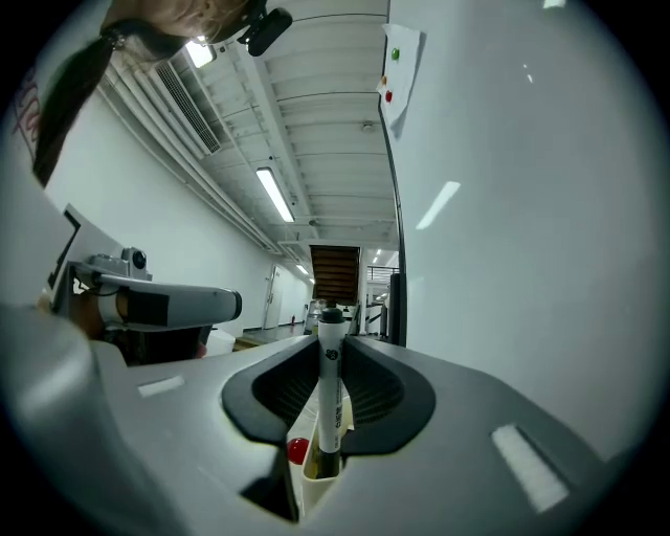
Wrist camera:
> Is it the marker @ [332, 393] or the spot at [361, 168] that's closer to the camera?
[1] the spot at [361, 168]
[2] the marker @ [332, 393]
2
> What's the depth of the spot at [440, 216] in this frame?
[1] 11.0 inches
[2] 7.3 inches
[3] 4.9 inches
3
> Is the spot at [232, 300] or is the spot at [230, 257] the farther one from the camera?
[1] the spot at [232, 300]
[2] the spot at [230, 257]
2
